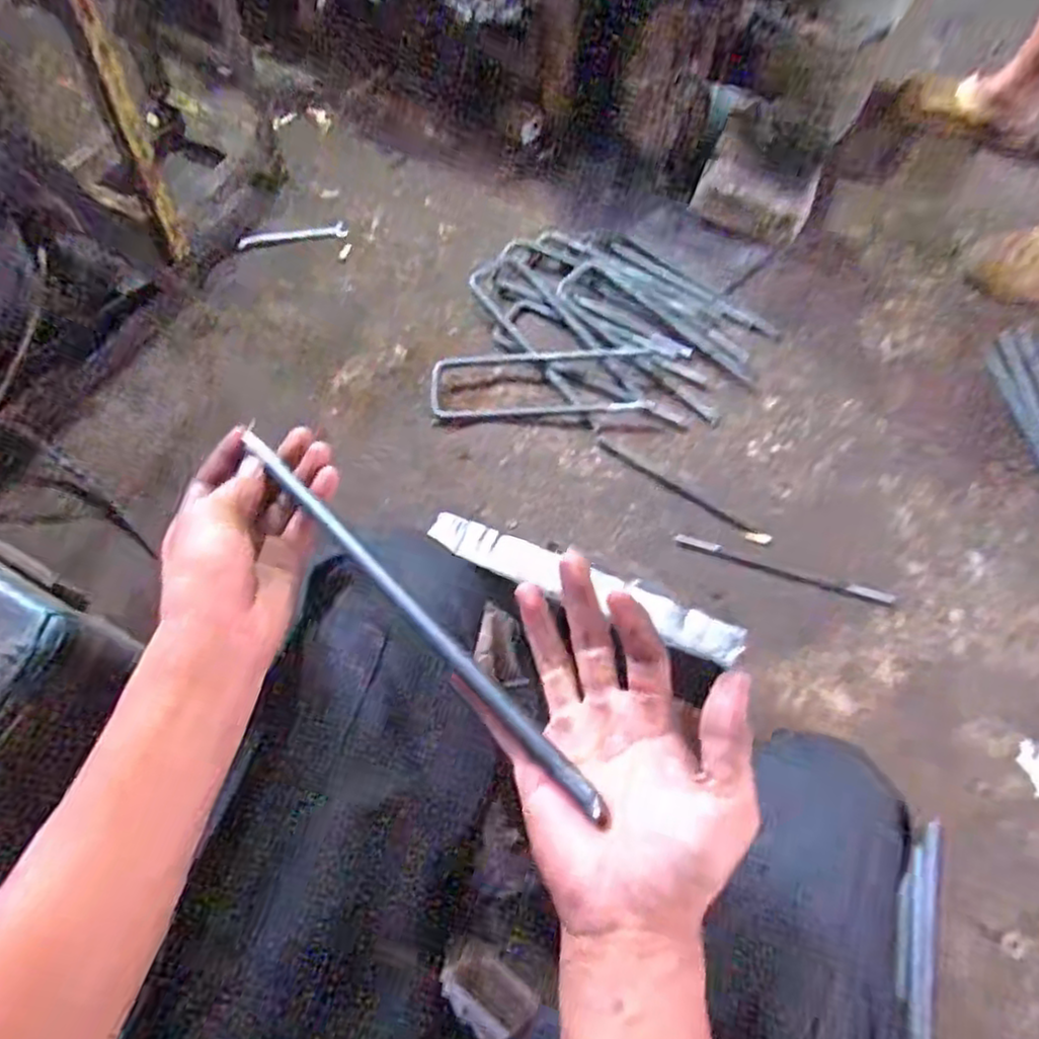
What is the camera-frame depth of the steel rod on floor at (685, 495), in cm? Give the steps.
Opposite edges: (596, 441), (770, 544)
Real span parallel to the image plane: about 31.1 cm
Apparent span = sqrt((770 - 596)^2 + (544 - 441)^2) = 202 px
Focal length: about 700 px
Depth = focal length * real span / apparent span = 700 * 31.1 / 202 = 107.8 cm
